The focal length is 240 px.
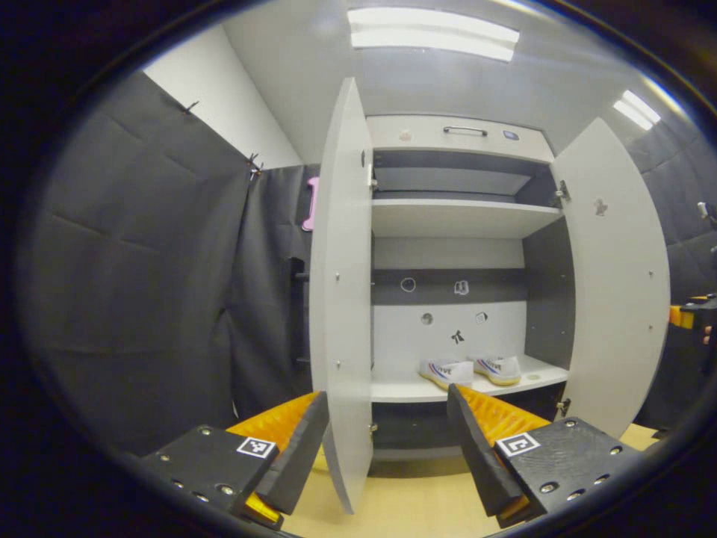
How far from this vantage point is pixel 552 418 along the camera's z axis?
1.118 ft

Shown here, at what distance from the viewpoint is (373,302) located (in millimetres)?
774

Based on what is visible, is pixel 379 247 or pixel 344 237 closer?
pixel 344 237

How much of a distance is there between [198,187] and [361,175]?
0.916 meters

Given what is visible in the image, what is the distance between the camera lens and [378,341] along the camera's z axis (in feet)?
2.470

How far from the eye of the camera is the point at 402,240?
2.582 feet

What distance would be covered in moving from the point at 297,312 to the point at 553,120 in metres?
3.361

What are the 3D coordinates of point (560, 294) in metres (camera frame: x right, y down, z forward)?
(0.524, 0.075, 0.458)

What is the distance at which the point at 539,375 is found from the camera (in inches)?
15.73

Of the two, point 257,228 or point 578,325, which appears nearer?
point 578,325

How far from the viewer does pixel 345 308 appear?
27.3 cm

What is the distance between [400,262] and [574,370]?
25.16 inches

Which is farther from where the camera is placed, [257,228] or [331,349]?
[257,228]

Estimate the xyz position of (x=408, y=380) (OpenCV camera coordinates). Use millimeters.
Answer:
(125, 333, 554)

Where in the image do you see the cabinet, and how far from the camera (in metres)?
(458, 134), 0.503 metres

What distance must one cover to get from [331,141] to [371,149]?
0.318 m

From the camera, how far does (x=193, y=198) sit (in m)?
0.831

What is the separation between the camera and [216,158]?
3.110ft
